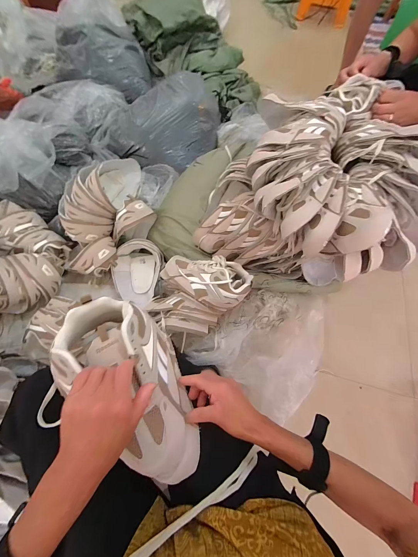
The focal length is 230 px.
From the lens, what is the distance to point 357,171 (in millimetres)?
549

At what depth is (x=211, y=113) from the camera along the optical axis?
1.095m

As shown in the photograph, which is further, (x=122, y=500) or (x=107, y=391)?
(x=122, y=500)

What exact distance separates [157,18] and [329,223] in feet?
5.168

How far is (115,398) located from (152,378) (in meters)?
0.081

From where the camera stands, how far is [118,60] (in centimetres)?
114.7

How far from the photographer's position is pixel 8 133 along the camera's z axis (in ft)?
2.369

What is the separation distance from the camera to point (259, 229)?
2.058 ft

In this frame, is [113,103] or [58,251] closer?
[58,251]

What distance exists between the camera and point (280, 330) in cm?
72.8

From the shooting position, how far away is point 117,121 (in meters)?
0.962

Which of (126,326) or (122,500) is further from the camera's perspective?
(122,500)

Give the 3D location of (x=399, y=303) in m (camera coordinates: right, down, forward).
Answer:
(0.727, 0.096, 0.886)

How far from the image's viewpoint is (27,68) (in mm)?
1300

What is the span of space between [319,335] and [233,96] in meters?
1.282

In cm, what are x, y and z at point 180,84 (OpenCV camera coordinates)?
(-13.4, -92.1, 110.3)

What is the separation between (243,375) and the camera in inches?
27.97

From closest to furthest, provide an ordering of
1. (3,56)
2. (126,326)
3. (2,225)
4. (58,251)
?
(126,326) < (2,225) < (58,251) < (3,56)

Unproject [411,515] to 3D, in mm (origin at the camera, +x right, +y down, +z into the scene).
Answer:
(222, 261, 255)

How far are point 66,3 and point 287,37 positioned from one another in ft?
4.846

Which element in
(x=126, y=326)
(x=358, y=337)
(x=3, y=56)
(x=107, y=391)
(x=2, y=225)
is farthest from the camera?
(x=3, y=56)

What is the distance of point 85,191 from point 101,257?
21.0cm

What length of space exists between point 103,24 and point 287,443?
70.33 inches
